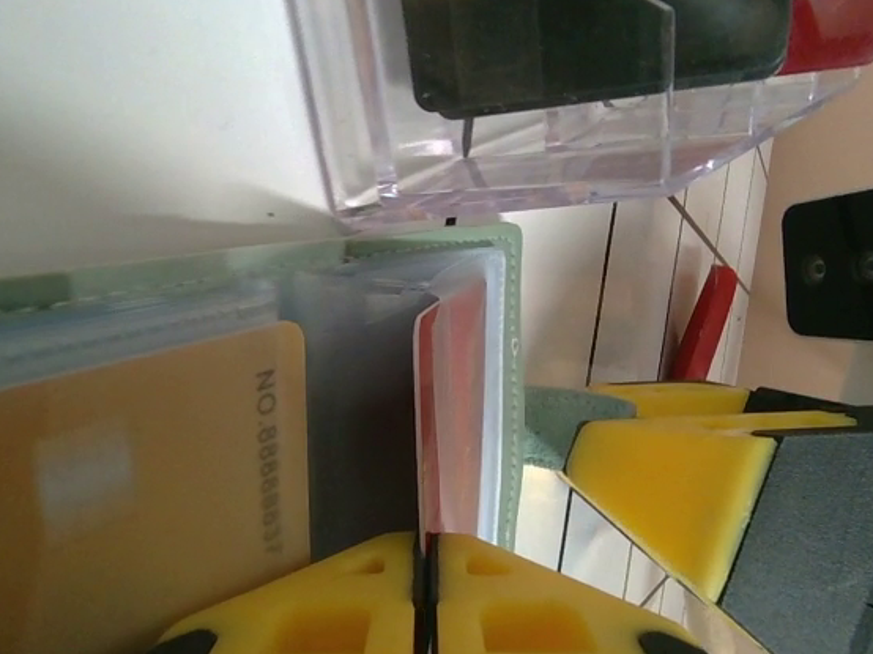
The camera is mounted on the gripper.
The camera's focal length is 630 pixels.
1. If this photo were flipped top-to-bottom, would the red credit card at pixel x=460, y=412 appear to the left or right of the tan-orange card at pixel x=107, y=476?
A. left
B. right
B
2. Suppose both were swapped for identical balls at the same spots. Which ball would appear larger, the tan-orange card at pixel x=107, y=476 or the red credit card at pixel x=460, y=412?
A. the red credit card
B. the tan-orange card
B
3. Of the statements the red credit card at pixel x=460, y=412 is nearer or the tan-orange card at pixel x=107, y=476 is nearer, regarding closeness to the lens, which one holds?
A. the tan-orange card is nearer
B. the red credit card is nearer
A
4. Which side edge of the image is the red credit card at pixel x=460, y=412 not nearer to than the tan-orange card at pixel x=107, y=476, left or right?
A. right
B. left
B
